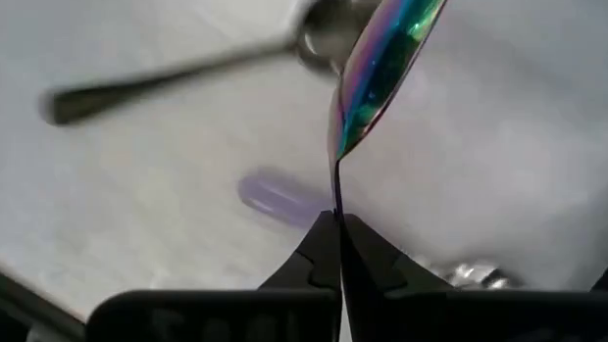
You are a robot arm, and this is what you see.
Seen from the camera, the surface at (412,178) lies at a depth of 6.1 in.
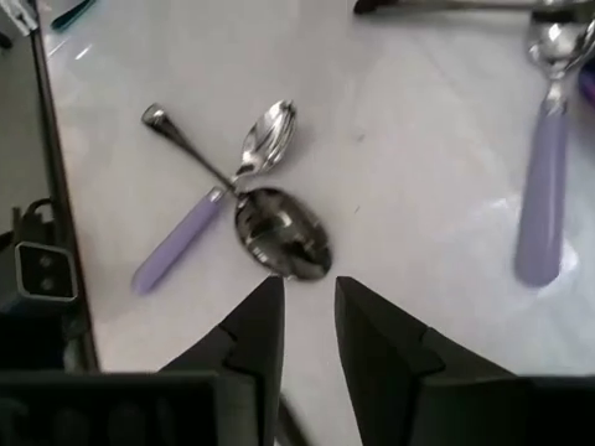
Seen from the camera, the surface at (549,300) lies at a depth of 7.6 in.
